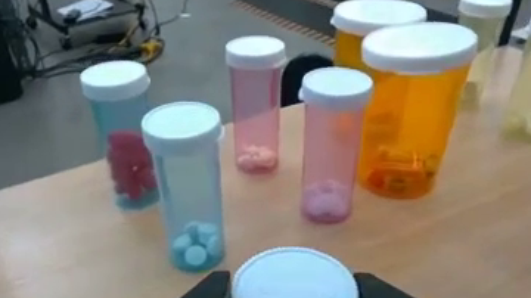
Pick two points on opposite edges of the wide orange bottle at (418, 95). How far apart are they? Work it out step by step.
True size ≈ 7.7 cm
Endpoints: (417, 197), (419, 23)
Size in the image = √((419 - 417)² + (197 - 23)²) = 174 px
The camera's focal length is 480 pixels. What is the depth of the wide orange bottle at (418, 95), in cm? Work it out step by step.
Depth = focal length · true size / size in the image = 480 · 7.7 / 174 = 21.2 cm
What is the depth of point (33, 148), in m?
1.850
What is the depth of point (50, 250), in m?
0.203
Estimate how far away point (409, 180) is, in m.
0.220
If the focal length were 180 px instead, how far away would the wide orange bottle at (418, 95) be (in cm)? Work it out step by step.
Depth = focal length · true size / size in the image = 180 · 7.7 / 174 = 8.0 cm
